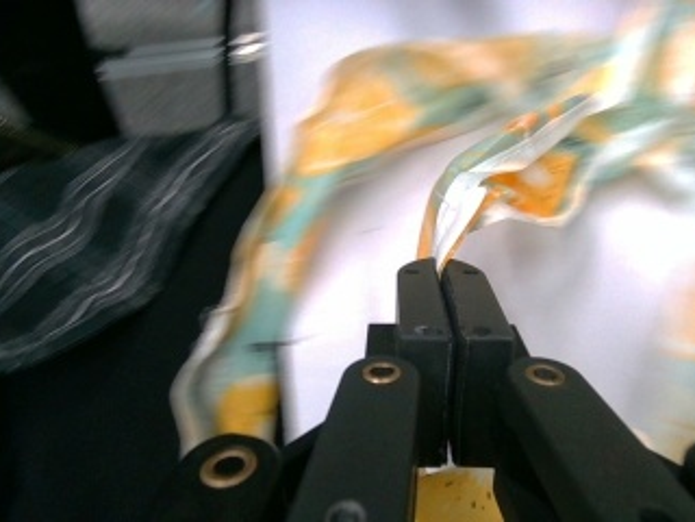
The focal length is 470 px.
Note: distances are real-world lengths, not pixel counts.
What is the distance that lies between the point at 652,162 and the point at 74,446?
0.802 feet

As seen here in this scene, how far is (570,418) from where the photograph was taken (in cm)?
5.9

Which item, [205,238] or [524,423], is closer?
[524,423]

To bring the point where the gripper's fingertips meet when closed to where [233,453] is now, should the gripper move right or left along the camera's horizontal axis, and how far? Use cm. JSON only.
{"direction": "left", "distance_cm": 3.3}

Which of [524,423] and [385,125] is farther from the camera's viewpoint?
[385,125]

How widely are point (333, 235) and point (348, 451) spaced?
0.11 metres

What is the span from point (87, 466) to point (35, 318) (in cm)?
6.9

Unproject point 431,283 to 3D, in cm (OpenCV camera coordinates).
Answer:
(1.8, 0.5, 9.9)

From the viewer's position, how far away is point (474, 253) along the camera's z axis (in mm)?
158

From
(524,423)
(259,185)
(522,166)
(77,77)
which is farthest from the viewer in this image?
(77,77)

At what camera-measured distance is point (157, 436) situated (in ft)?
0.64

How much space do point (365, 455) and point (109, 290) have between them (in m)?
0.20

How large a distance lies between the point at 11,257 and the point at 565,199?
0.24m

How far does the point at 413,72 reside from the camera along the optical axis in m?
0.16

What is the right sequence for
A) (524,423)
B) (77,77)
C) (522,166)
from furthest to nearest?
(77,77)
(522,166)
(524,423)

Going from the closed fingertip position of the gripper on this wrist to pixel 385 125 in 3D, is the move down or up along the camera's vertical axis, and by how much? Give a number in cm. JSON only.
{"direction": "up", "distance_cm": 5.5}

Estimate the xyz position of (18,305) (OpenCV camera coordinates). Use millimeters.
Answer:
(-144, 20, 220)

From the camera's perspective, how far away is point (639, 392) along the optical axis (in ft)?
0.41

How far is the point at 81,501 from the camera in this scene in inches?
7.39

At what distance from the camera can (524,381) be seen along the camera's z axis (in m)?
0.07

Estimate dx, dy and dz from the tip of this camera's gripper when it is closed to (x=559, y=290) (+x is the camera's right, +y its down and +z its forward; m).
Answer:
(0.050, 0.003, 0.036)

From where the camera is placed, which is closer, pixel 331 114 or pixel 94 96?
pixel 331 114

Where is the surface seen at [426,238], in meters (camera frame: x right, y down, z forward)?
(0.026, -0.007, 0.149)

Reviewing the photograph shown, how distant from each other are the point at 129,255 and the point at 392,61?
150 mm

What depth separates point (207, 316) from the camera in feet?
0.70

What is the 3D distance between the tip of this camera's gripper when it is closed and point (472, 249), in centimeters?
5.4

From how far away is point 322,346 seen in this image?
140 mm
